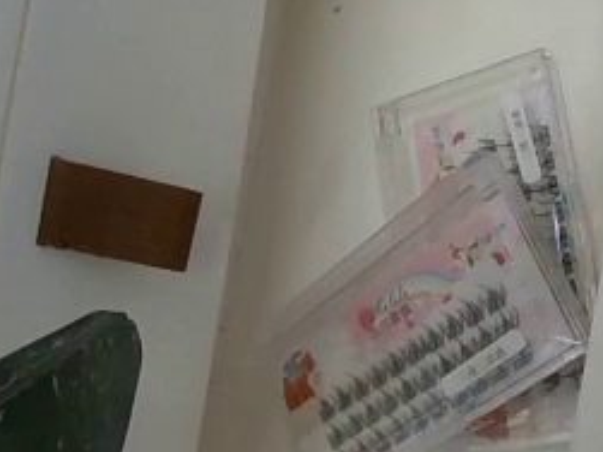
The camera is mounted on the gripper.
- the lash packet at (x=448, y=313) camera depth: 12 in
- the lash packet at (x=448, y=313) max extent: 4 in
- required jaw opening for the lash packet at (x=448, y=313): 3 in
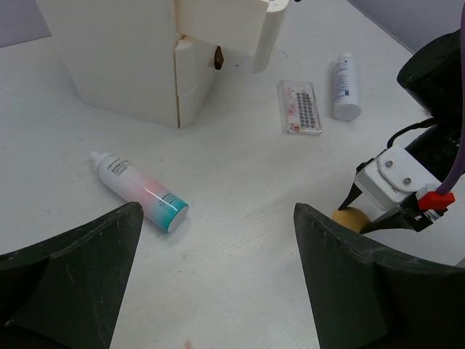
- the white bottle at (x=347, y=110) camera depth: 19 in
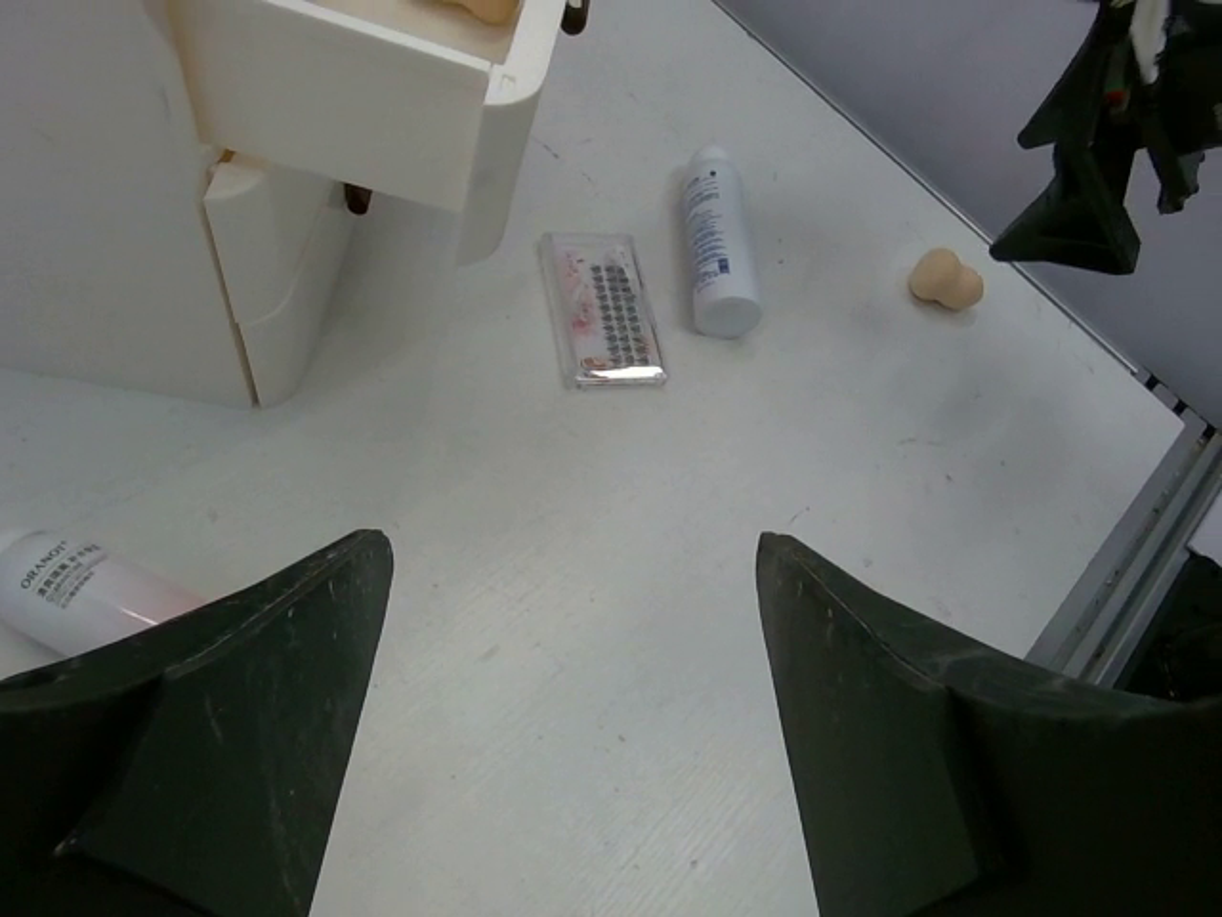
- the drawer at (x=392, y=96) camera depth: 10 in
